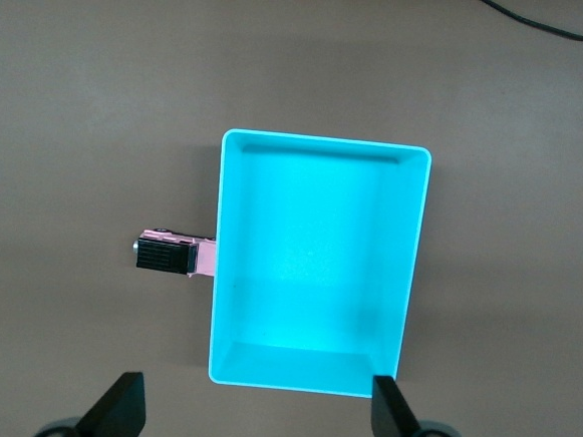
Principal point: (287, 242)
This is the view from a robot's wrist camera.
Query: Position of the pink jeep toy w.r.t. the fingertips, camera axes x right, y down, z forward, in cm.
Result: -14.8, -4.5, 35.7
